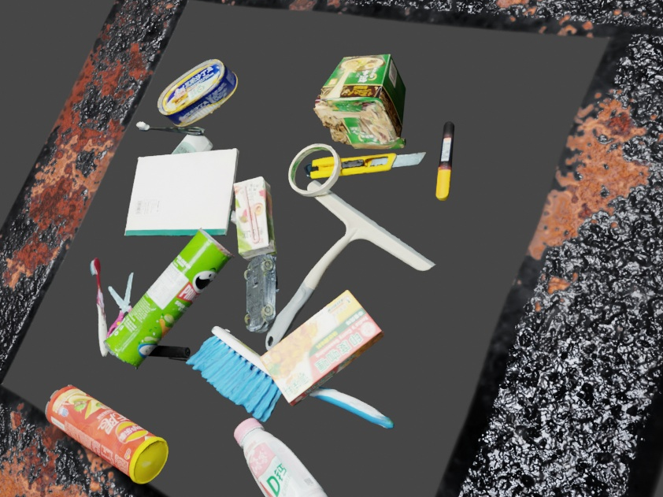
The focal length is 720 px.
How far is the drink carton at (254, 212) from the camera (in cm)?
113.1
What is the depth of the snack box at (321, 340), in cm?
97.6
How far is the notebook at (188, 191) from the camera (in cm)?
123.4
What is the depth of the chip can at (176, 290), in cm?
113.5
